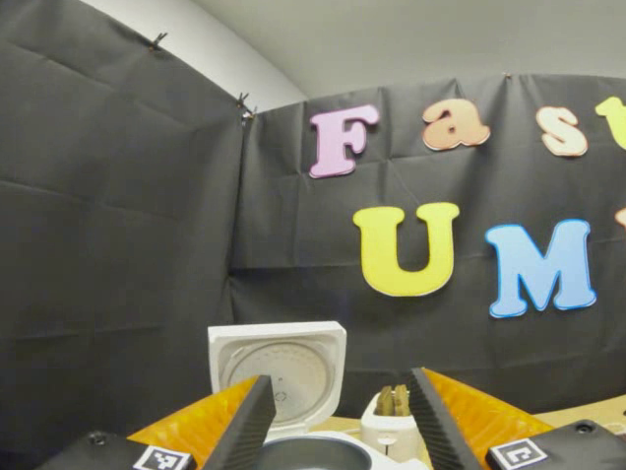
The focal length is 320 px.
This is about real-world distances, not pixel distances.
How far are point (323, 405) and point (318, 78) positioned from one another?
3550 mm

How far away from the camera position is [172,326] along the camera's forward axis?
3.383ft

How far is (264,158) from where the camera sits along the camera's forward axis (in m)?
1.503

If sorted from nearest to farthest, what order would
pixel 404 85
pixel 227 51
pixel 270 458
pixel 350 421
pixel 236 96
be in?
pixel 270 458
pixel 350 421
pixel 404 85
pixel 236 96
pixel 227 51

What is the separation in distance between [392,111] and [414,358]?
1.117 metres

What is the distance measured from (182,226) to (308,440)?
38.54 inches

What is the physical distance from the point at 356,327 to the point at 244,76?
2735mm

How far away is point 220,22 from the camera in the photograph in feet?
7.718

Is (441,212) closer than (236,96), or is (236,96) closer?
(441,212)

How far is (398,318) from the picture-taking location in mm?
974

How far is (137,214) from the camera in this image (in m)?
0.980

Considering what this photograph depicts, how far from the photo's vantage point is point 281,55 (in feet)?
9.372

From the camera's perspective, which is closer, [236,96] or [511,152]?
[511,152]

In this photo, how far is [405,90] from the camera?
125.0cm

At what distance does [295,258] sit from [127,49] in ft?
3.995

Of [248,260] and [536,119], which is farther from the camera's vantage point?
[248,260]

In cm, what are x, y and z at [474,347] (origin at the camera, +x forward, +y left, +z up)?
(83.7, -50.6, -40.2)

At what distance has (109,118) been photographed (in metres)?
0.857

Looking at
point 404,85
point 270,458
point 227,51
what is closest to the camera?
point 270,458

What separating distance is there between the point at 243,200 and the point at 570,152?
1426 millimetres

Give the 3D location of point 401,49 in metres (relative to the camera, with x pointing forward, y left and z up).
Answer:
(2.452, -0.817, 2.034)

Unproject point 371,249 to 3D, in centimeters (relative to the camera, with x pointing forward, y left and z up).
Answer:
(107.6, -20.3, -5.8)

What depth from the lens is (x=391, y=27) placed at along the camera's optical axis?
219.4 centimetres
